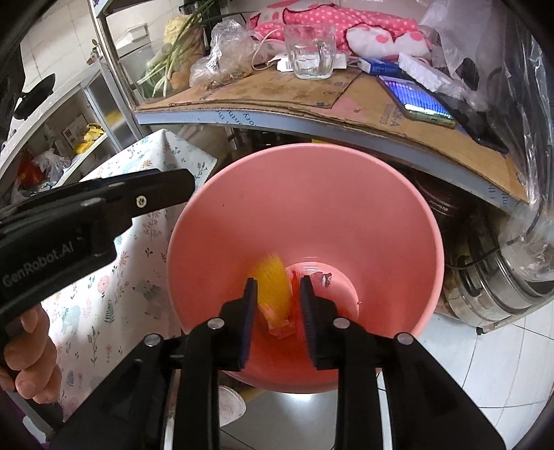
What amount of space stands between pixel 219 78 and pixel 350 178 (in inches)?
11.50

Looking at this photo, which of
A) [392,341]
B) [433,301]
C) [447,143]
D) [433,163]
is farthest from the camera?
[433,163]

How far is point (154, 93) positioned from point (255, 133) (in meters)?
0.333

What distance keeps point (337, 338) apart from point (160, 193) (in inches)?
3.99

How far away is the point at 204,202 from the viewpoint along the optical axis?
0.198 m

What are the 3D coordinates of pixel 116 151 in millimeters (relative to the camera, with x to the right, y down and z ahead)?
(-794, -377, 773)

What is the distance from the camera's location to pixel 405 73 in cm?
26.1

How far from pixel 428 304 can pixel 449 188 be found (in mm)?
453

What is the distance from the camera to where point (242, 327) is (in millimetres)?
80

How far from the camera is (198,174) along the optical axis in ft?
1.261

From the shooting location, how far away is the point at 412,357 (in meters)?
0.054

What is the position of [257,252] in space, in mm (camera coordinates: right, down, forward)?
(-28, 34, 288)

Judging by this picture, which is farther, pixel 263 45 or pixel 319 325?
pixel 263 45

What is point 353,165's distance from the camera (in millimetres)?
202

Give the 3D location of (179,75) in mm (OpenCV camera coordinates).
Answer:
(-220, -340, 348)

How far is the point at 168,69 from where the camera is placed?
0.323 m

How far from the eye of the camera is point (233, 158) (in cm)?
69.7

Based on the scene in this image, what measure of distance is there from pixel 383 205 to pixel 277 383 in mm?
180

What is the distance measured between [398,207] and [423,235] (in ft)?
0.133

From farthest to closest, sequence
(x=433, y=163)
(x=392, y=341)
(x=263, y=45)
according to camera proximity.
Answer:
(x=263, y=45) > (x=433, y=163) > (x=392, y=341)

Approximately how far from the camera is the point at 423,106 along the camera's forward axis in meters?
0.183

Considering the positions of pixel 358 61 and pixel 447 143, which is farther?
pixel 358 61

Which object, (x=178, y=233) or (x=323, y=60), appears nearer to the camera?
(x=178, y=233)
